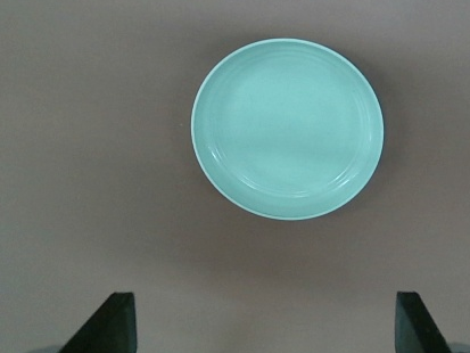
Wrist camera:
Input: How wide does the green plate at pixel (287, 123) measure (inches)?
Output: 8 inches
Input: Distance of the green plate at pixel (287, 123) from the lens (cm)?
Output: Somewhere near 47 centimetres.
